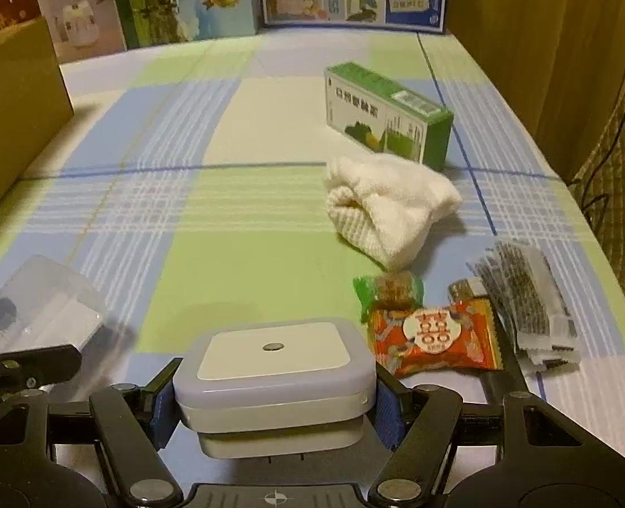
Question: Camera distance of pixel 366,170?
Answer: 9.7in

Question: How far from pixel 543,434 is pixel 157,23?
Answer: 26.1in

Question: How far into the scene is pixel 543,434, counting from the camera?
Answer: 2.9in

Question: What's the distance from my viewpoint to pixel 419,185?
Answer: 9.9in

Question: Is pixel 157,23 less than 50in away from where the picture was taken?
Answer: yes

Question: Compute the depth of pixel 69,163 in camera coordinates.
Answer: 13.9in

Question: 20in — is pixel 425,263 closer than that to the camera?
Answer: yes

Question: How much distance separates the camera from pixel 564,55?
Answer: 26.3in

